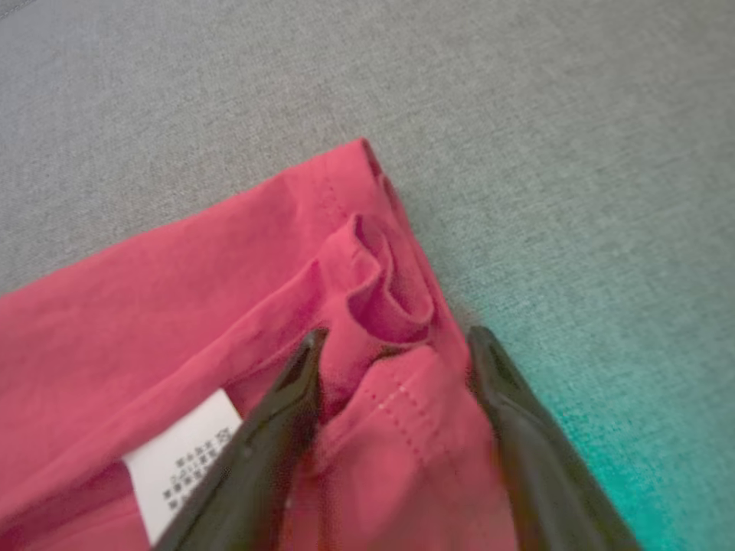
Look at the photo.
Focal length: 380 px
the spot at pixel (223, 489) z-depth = 6.5 cm
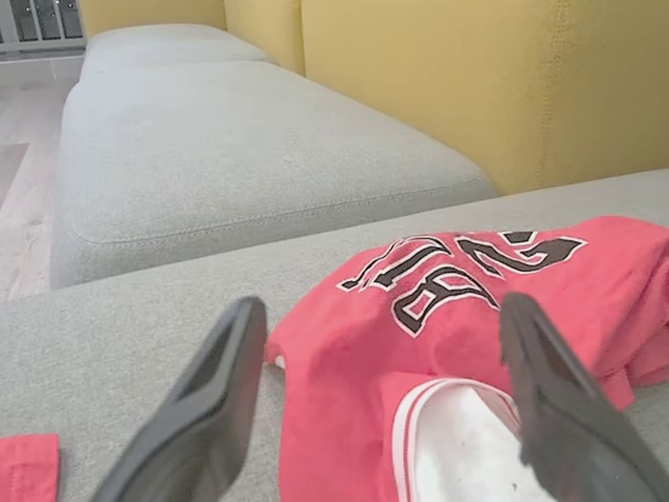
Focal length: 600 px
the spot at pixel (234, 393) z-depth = 9.1 cm
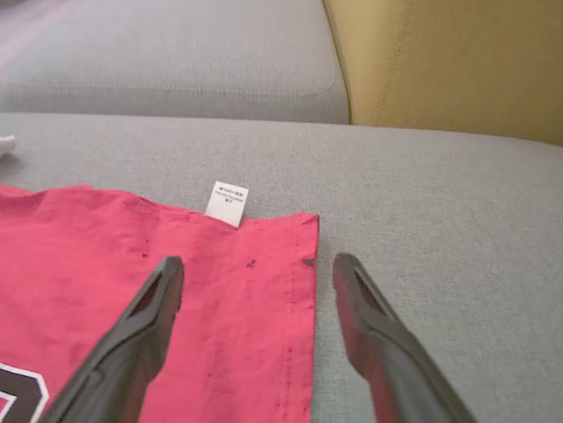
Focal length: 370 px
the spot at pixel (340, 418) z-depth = 19.9 cm
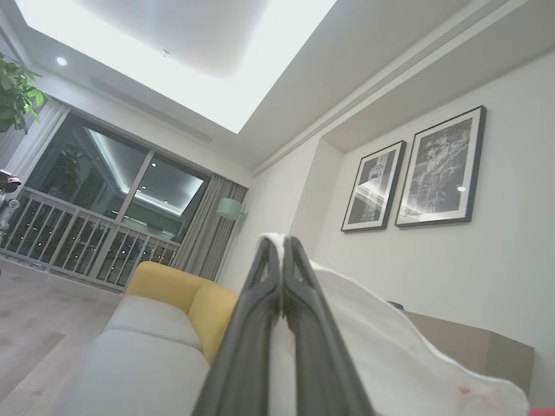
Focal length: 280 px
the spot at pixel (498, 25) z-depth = 122.9 cm
